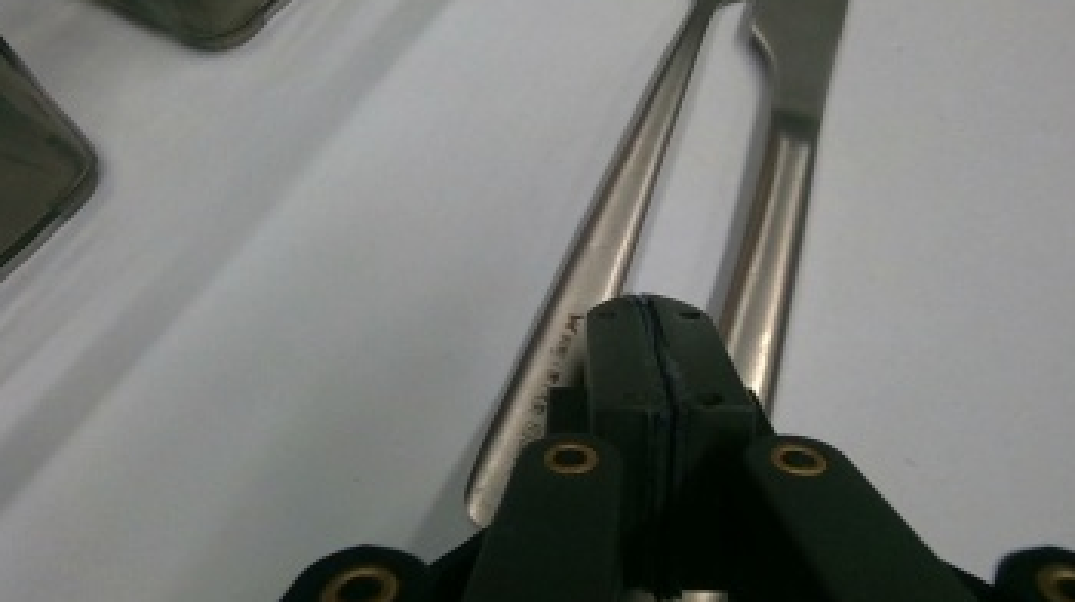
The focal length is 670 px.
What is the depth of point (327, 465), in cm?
10.9
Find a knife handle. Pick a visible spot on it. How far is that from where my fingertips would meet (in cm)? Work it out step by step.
Where the fingertips would meet: pixel (640, 354), depth: about 11.4 cm
Knife handle: pixel (757, 302), depth: about 12.7 cm
Ahead = object depth - fingertip depth = 12.7 - 11.4 = 1.3 cm
Right of the fingertips: about 2.4 cm
Down from the fingertips: about -0.9 cm
Straight-line distance = sqrt(ahead^2 + right^2 + down^2) = sqrt(1.3^2 + 2.4^2 + (-0.9)^2) = 2.9 cm
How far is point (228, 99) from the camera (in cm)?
13.9
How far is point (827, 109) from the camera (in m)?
0.151
